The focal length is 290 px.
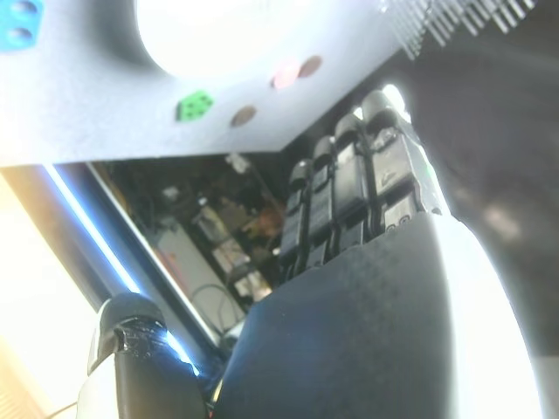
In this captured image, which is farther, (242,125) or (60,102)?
(242,125)

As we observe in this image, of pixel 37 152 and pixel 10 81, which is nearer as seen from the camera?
pixel 10 81

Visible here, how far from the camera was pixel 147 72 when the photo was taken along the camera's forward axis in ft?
0.913

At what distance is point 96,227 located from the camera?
17.62 inches

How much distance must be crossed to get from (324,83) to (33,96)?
1.738 feet

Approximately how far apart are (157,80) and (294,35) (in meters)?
0.196

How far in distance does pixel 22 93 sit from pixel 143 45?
10.0 cm

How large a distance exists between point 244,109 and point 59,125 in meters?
0.279

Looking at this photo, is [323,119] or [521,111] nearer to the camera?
[521,111]

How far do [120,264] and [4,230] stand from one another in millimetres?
149

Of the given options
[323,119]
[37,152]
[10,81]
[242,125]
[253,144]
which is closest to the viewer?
[10,81]

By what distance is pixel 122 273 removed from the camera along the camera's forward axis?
455 millimetres

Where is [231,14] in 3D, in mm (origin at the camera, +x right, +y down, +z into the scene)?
(-62, -192, 262)

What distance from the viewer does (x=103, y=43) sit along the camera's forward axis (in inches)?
8.65

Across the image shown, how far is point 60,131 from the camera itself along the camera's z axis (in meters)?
0.273

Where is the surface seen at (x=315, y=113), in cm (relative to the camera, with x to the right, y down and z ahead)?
(4.7, -30.6, 80.8)

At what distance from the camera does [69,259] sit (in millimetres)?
425

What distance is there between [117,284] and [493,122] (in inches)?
31.61

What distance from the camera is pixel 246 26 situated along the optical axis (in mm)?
286

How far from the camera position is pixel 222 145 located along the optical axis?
571 mm

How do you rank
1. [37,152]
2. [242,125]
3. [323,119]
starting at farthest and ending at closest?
[323,119] > [242,125] > [37,152]

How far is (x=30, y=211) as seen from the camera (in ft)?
1.329

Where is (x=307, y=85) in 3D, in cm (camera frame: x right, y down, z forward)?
(1.8, -27.9, 58.5)
